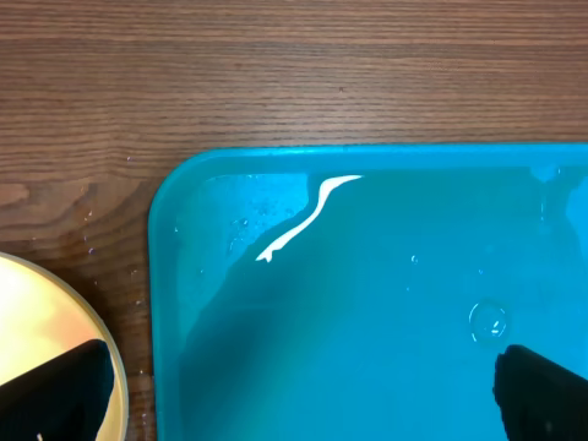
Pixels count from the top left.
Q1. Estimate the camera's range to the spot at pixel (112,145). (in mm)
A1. ~249 mm.

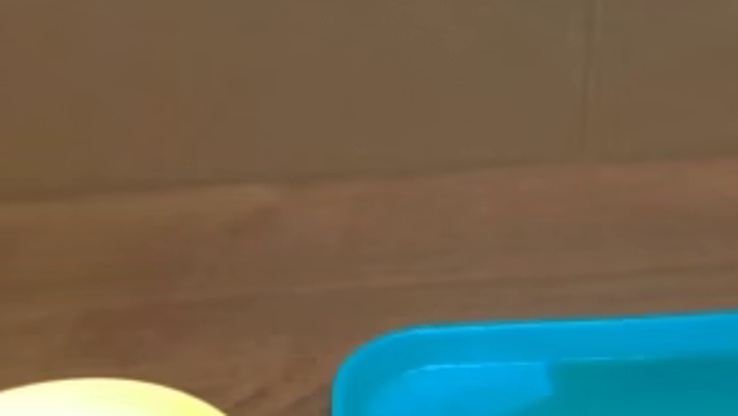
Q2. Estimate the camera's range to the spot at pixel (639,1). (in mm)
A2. ~580 mm.

